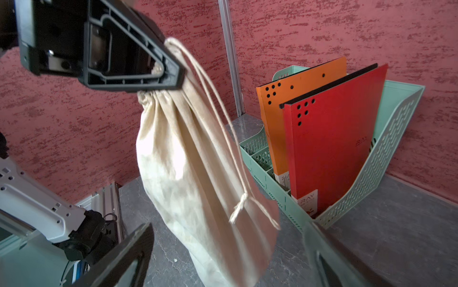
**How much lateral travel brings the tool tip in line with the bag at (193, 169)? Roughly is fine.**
left 27 mm

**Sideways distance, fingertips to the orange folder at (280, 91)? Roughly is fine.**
right 121 mm

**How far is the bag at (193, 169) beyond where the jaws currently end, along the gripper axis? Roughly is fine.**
41 mm

